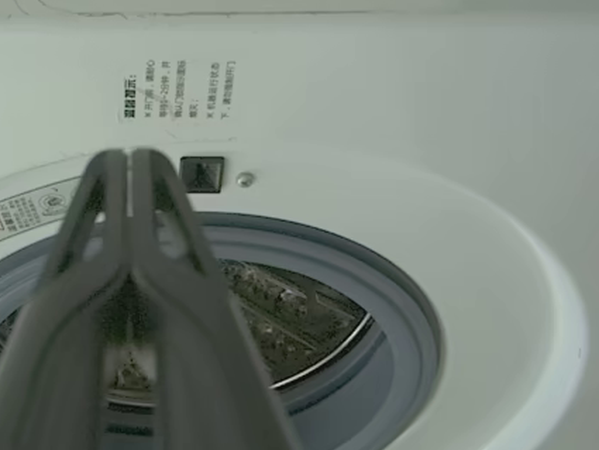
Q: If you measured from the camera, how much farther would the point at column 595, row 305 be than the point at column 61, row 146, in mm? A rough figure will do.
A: 156
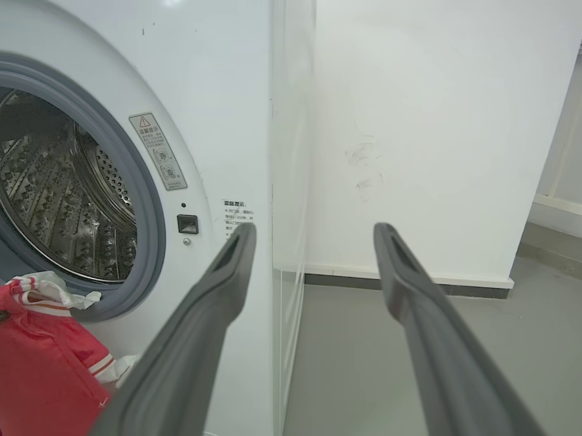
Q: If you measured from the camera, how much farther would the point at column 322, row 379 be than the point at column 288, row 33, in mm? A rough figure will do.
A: 403
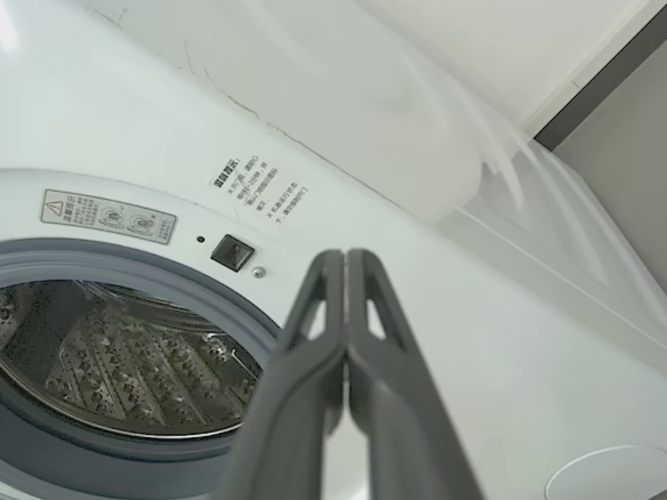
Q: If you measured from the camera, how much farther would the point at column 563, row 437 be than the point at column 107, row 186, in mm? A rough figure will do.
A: 121
